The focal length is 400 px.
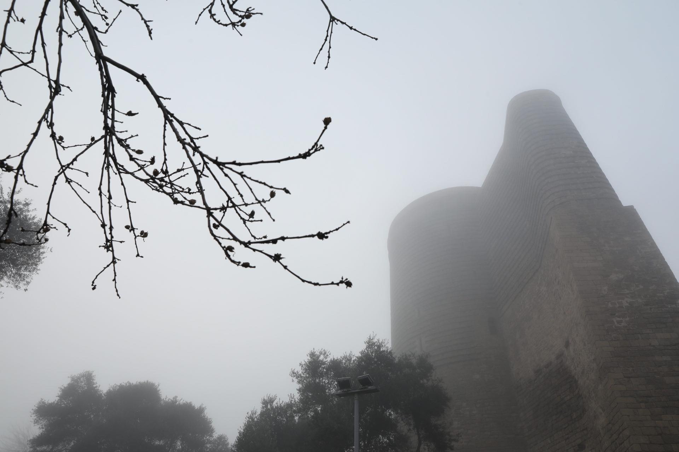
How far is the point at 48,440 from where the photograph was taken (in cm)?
2467

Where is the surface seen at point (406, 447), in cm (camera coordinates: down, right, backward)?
(799, 242, -1434)

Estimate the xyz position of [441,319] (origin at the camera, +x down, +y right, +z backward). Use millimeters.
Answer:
(4274, 4696, -18312)

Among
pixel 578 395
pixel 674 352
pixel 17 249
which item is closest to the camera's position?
pixel 674 352

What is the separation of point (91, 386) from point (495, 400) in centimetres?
2715

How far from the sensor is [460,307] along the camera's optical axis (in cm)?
1814

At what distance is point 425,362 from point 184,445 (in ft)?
65.5

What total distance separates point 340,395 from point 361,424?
4.76 m

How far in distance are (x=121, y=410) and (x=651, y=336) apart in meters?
28.3

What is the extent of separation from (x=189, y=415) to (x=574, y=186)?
2738 centimetres

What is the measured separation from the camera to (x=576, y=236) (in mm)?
12000

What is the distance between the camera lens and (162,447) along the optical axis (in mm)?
25438

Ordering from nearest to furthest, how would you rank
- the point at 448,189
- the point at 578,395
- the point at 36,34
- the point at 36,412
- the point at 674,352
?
the point at 36,34, the point at 674,352, the point at 578,395, the point at 448,189, the point at 36,412

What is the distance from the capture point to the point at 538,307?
46.6 feet

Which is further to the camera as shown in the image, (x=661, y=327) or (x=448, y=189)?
(x=448, y=189)

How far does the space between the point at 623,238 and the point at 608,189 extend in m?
2.05

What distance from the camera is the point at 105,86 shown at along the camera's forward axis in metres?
2.59

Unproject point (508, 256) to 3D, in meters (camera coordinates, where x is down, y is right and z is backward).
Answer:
(1.29, 7.19, -17.00)

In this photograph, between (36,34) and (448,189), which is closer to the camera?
(36,34)

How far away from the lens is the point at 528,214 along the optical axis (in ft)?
49.7

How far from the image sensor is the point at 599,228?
12023 millimetres

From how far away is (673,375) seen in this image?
359 inches

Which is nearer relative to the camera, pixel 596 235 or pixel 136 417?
pixel 596 235
